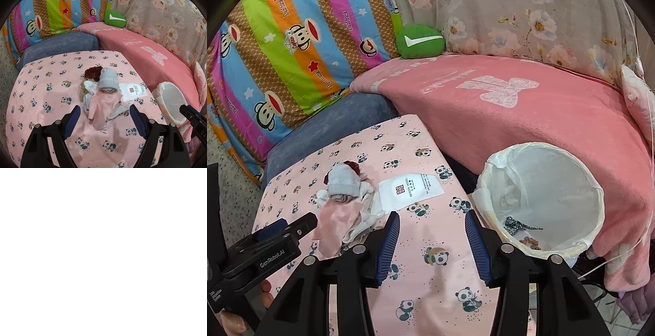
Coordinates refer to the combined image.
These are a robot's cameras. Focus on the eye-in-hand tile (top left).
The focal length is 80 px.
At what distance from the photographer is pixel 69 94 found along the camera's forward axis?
0.781 feet

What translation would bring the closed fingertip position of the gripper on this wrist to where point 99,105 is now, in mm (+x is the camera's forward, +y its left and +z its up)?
(33, 13, -8)

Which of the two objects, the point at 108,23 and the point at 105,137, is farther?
the point at 108,23

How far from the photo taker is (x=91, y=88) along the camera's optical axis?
0.626ft

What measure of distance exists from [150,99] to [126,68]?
0.611 ft

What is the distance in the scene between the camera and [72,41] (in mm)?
554

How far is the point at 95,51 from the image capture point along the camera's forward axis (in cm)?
43.7

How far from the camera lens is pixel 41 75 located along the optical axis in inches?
10.52

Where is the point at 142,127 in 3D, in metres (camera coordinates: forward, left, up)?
(0.072, -0.041, -0.047)

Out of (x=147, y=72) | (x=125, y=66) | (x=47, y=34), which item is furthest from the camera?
(x=47, y=34)

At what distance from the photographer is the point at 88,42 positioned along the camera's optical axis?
615mm

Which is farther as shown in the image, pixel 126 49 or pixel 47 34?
pixel 47 34

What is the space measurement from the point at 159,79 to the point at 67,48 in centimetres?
67.3

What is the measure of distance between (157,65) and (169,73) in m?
0.090

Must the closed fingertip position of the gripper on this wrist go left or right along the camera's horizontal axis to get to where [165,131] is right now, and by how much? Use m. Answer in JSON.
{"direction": "right", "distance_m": 0.067}

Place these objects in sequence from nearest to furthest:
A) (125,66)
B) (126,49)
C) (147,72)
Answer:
1. (125,66)
2. (147,72)
3. (126,49)

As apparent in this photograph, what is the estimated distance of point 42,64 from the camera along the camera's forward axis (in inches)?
12.48

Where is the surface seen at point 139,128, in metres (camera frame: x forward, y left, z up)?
(0.077, -0.040, -0.052)

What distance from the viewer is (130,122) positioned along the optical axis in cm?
20.8

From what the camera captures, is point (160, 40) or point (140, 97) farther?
point (160, 40)

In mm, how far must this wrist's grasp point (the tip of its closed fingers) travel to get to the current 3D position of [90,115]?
45

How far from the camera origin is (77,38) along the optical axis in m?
0.595

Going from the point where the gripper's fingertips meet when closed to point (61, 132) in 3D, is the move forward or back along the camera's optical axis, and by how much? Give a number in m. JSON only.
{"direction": "back", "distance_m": 0.069}

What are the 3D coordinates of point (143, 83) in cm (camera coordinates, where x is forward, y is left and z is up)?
(31.9, -16.7, 0.4)

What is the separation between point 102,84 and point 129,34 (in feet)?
2.679

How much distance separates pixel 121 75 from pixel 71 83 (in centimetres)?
19.8

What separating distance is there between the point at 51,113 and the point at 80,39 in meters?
0.628
